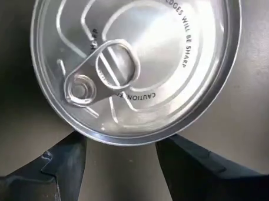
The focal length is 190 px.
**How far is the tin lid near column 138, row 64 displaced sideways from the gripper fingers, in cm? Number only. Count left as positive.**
-0.2

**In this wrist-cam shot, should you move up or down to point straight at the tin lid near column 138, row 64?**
up

